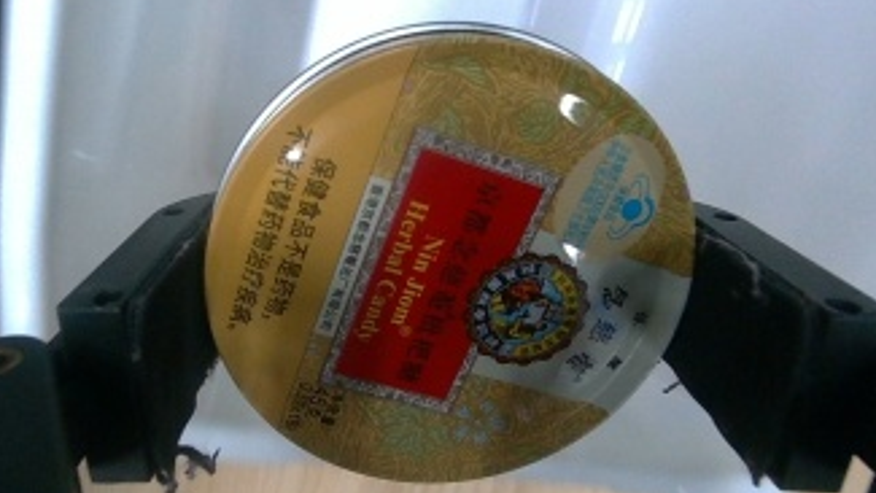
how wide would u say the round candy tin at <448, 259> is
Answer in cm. My estimate is 6.8cm.
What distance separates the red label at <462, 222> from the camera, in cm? 7.9cm, roughly.
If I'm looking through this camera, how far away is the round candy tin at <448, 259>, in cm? Depth: 8.1cm.
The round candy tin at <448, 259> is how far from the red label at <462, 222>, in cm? Around 0.6cm.
